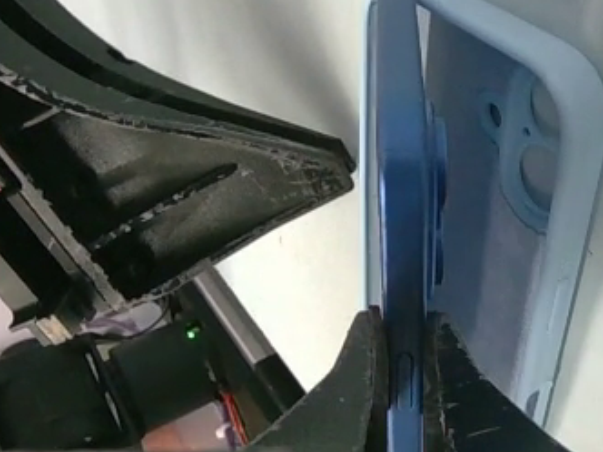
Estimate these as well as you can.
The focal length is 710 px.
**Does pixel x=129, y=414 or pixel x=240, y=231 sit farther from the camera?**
pixel x=129, y=414

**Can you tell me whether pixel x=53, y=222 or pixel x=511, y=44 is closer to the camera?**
pixel x=511, y=44

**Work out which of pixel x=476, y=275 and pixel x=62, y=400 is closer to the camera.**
pixel x=476, y=275

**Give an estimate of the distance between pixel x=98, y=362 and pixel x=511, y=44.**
38.7 cm

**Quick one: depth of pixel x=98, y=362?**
46.6 cm

